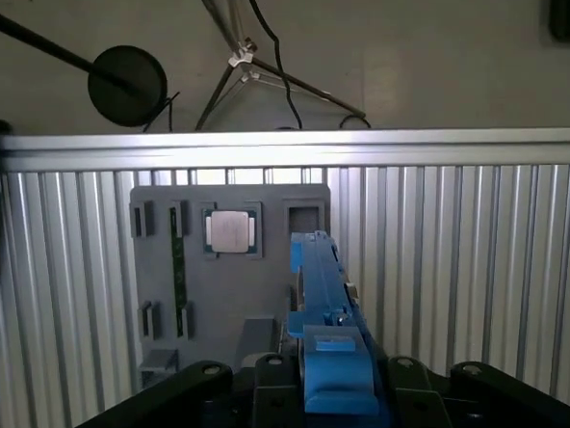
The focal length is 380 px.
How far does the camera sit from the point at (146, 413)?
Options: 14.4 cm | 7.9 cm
7.9 cm
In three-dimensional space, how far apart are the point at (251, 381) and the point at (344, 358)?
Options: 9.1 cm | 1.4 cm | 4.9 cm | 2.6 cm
2.6 cm
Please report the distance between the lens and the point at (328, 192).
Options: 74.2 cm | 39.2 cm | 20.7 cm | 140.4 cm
39.2 cm
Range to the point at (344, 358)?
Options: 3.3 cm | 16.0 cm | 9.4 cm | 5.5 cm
9.4 cm
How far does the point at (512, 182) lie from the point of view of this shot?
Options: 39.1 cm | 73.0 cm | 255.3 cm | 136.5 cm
39.1 cm
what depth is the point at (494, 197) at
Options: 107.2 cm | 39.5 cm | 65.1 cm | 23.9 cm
39.5 cm
